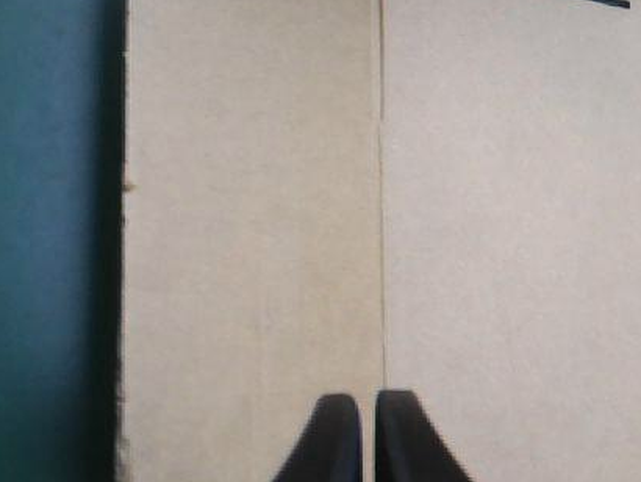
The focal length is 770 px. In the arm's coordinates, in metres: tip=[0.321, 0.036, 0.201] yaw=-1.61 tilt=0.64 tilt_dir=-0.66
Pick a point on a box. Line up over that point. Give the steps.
Box: pixel (538, 302)
Spot straight below the gripper: (201, 410)
Error right in the picture ≈ 0.127 m
Error up in the picture ≈ 0.034 m
Picture right, in the arm's axes = (cos(yaw), sin(yaw)) = (cos(-1.61), sin(-1.61)) = (-0.039, -0.999)
Picture up, in the arm's axes = (-sin(yaw), cos(yaw)) = (0.999, -0.039)
Move = error right · picture right + error up · picture up = 0.127 · (-0.039, -0.999) + 0.034 · (0.999, -0.039) = (0.029, -0.128) m
New position = tip + move = (0.321, 0.036) + (0.029, -0.128) = (0.350, -0.092) m
Distance to move = √(0.029² + (-0.128)²) = 0.131 m
Lined up to begin with (within 0.02 m)? 0.131 ≥ 0.02, so no
